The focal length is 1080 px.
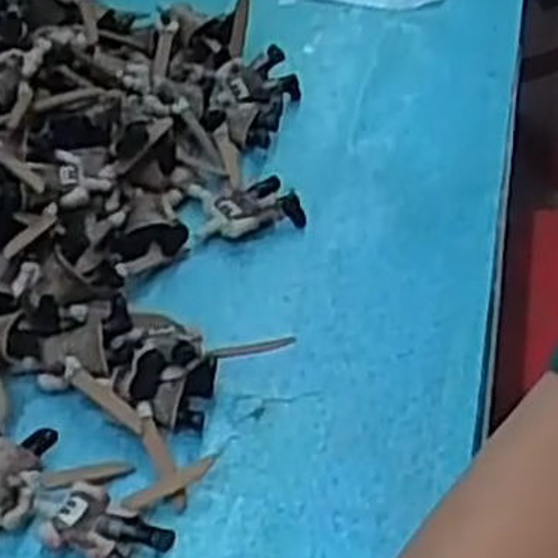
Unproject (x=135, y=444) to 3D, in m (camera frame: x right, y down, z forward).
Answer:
(-0.066, 0.076, 0.490)

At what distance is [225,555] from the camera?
0.453 metres

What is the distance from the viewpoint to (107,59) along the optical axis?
0.661 meters

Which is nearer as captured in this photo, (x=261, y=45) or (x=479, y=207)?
(x=479, y=207)

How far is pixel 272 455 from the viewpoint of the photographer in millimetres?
494

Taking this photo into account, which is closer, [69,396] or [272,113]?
[69,396]

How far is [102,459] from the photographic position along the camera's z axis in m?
0.488

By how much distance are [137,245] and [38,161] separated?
7.1cm

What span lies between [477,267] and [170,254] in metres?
0.169

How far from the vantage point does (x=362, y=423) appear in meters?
0.513

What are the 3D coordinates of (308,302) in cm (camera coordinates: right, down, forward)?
(1.5, 1.2, 57.0)

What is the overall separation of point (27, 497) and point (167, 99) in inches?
10.68

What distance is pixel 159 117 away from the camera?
23.88 inches

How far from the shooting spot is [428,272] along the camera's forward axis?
594mm

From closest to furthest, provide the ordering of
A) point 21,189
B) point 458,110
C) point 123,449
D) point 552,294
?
point 123,449 → point 21,189 → point 458,110 → point 552,294

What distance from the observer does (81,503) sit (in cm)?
44.7

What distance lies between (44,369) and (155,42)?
0.281m

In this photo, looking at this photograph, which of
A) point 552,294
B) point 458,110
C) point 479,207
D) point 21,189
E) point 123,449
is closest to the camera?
point 123,449

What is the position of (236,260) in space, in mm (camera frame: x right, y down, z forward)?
(-24, -10, 591)

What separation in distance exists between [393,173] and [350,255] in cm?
8.2

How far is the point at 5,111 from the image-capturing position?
23.89 inches

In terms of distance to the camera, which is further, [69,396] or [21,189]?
[21,189]

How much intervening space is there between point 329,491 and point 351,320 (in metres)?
0.109
